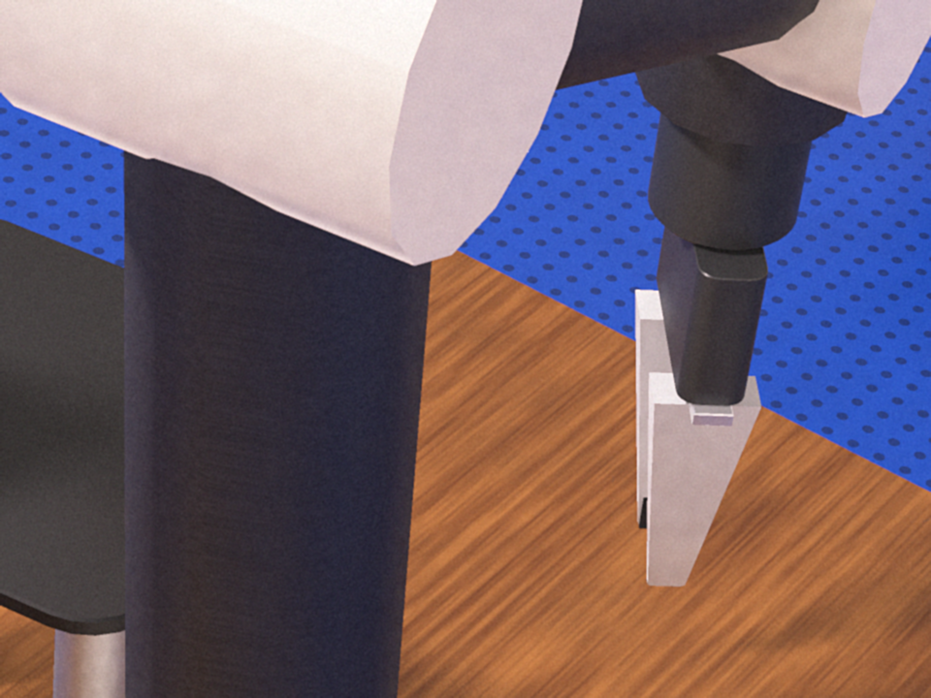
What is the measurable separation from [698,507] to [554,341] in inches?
12.21

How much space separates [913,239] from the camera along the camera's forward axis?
10.333 ft

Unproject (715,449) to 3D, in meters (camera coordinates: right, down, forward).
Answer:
(0.100, 0.040, 1.320)

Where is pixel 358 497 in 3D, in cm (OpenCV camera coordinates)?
(-2.9, 4.1, 90.1)

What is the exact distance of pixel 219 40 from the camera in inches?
30.56

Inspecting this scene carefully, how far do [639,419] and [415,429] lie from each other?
46.6cm

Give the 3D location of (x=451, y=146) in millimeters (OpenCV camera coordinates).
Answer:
(-3, -49, 802)

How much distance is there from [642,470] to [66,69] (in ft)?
2.05

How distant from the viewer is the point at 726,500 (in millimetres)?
1562

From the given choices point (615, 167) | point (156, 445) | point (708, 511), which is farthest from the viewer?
point (615, 167)

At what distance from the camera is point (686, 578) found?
1.38 metres

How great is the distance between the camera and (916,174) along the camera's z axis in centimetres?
323.7

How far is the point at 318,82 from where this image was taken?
0.77 meters

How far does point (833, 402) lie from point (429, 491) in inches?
56.62

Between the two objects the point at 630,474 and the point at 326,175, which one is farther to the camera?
the point at 630,474

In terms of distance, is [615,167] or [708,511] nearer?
[708,511]

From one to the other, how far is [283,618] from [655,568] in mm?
471

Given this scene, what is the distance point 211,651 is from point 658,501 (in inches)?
17.18

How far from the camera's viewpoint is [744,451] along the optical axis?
159.2 cm

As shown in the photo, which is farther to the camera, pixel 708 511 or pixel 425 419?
pixel 425 419

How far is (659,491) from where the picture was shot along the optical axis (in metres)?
1.34

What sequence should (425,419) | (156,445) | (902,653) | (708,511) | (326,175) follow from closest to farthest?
(326,175) → (156,445) → (708,511) → (902,653) → (425,419)

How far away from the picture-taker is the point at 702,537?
1.36 m
